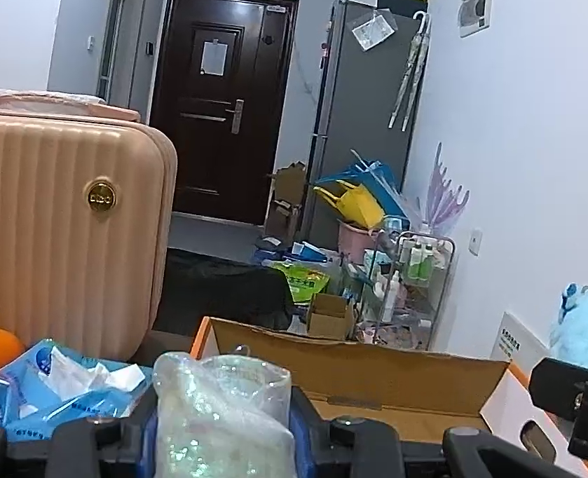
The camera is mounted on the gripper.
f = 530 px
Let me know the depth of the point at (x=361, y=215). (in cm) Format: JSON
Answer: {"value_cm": 263}
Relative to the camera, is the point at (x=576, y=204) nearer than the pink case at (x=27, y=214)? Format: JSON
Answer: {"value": false}
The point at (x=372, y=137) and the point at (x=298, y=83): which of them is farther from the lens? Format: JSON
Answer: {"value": "point at (x=298, y=83)"}
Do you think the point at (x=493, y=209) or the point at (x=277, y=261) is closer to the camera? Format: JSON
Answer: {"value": "point at (x=493, y=209)"}
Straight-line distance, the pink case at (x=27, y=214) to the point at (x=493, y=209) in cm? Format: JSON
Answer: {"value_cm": 166}
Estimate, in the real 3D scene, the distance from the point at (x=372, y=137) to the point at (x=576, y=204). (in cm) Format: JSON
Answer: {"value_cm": 185}
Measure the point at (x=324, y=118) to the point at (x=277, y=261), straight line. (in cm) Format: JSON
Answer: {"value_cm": 87}
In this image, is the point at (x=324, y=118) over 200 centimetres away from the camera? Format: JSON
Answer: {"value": true}
